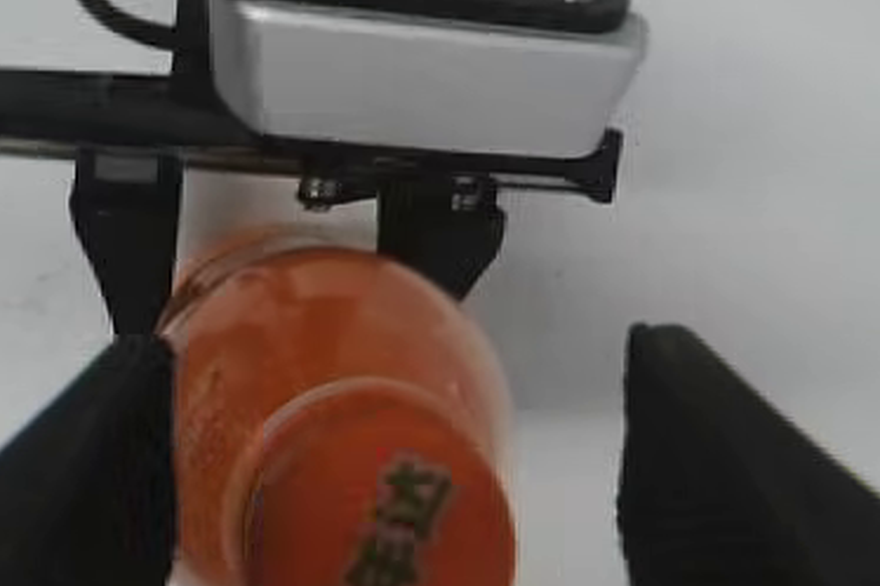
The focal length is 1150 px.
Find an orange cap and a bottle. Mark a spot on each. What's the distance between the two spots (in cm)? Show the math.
Orange cap: at (380, 521), depth: about 15.1 cm
Bottle: at (396, 568), depth: about 15.1 cm
Offset across the image: about 0.7 cm
Depth offset = 15.1 - 15.1 = 0.0 cm
Total distance = sqrt(offset across the image^2 + depth offset^2) = sqrt(0.7^2 + 0.0^2) = 0.7 cm
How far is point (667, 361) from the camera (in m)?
0.108
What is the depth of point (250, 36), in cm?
22.5
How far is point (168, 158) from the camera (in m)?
0.330
